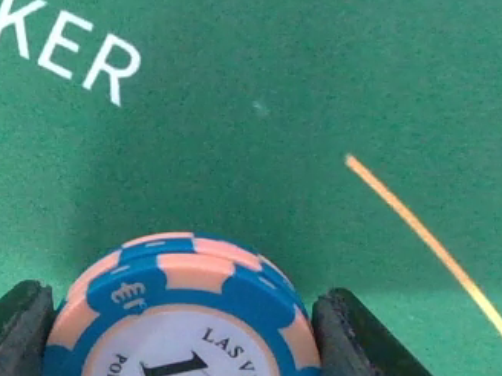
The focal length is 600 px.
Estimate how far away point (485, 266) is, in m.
0.101
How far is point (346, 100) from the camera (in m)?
0.099
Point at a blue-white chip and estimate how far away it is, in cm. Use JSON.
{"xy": [181, 358], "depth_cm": 8.8}
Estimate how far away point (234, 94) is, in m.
0.100
